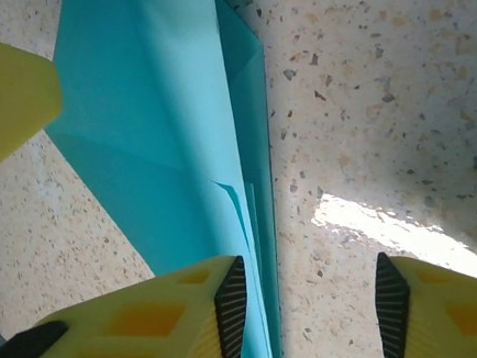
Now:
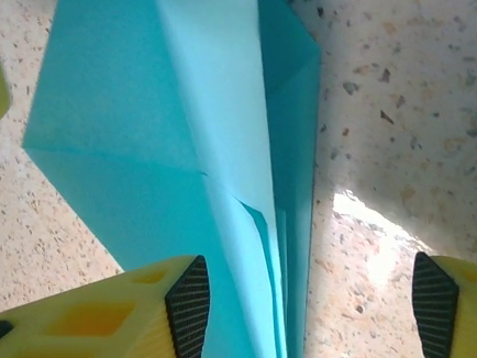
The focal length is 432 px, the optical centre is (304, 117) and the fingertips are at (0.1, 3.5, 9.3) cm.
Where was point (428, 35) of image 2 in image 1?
[342, 20]
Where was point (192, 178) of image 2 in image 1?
[180, 169]
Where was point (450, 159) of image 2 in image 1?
[372, 125]
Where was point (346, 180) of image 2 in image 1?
[295, 157]
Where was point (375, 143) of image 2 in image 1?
[313, 119]
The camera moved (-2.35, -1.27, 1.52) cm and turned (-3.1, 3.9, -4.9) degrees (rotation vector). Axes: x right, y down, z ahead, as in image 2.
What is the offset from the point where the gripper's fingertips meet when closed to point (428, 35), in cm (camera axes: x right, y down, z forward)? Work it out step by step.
In image 1: (342, 20)
Lens distortion: small
With the camera's turn undone = (342, 20) rotated by (3.1, -3.9, 4.9) degrees = (322, -2)
Disparity in x = 322 − 428 = -106 px
Pixels from centre = 322 − 304 = 18 px
Depth = (focal length × move right − pixels from centre × move ahead) ÷ disparity = (432 × (-2.35) − 18 × 1.52) ÷ (-106) = (-1015.2 − 27.36) ÷ (-106) = -1042.56 ÷ (-106) = 9.8 cm
Right of the camera = (x − centre x) × depth ÷ focal length = (428 − 304) × 9.8 ÷ 432 = 2.8 cm
Down from the camera = (y − centre y) × depth ÷ focal length = (35 − 117) × 9.8 ÷ 432 = -1.9 cm
Offset = (right, down, depth) − fingertips = (2.8, -1.9, 9.8) − (0.1, 3.5, 9.3) = (2.7, -5.4, 0.5) cm
Between the fingers? no
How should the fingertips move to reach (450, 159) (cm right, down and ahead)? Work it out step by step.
In image 1: (372, 125)
Lens distortion: small
With the camera's turn undone = (372, 125) rotated by (3.1, -3.9, 4.9) degrees = (342, 106)
Disparity in x = 342 − 450 = -108 px
Pixels from centre = 342 − 304 = 38 px
Depth = (focal length × move right − pixels from centre × move ahead) ÷ disparity = (432 × (-2.35) − 38 × 1.52) ÷ (-108) = (-1015.2 − 57.76) ÷ (-108) = -1072.96 ÷ (-108) = 9.9 cm
Right of the camera = (x − centre x) × depth ÷ focal length = (450 − 304) × 9.9 ÷ 432 = 3.3 cm
Down from the camera = (y − centre y) × depth ÷ focal length = (159 − 117) × 9.9 ÷ 432 = 1.0 cm
Offset = (right, down, depth) − fingertips = (3.3, 1.0, 9.9) − (0.1, 3.5, 9.3) = (3.2, -2.5, 0.6) cm
Between the fingers? no
